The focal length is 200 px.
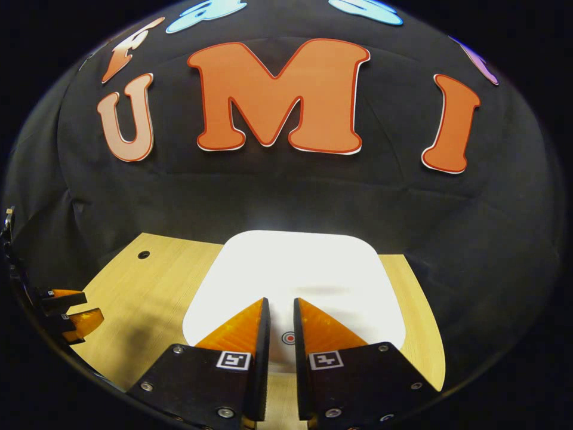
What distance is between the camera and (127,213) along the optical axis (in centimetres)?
51.5

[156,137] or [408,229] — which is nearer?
[156,137]

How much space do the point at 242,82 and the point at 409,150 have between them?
362 millimetres

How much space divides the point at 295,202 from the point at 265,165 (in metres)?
0.120

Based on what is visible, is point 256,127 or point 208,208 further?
point 208,208

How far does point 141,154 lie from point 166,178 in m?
0.111

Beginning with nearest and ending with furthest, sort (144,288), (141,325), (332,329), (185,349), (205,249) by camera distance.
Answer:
(185,349), (332,329), (141,325), (144,288), (205,249)

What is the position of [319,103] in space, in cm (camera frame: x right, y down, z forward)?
(6.0, -22.4, 28.1)

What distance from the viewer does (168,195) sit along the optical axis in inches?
18.55

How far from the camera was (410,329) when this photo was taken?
1.050ft

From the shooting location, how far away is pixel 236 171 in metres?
0.399

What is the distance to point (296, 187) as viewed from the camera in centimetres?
41.4

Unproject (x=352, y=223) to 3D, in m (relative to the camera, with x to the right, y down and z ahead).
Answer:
(0.174, 0.023, 0.480)

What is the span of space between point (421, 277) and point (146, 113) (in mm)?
1031

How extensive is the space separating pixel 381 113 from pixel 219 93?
30.7 centimetres

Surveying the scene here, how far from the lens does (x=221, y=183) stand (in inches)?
16.83

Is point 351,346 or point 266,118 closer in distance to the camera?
point 351,346

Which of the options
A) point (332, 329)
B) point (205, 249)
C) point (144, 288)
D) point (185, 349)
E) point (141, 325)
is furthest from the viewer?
point (205, 249)

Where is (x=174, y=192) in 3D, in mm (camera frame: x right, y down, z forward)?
(-310, -73, 462)

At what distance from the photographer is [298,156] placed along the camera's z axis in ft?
1.187

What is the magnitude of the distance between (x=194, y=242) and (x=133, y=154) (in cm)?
40.6

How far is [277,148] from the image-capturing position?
0.353 meters

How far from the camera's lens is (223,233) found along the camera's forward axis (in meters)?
0.554
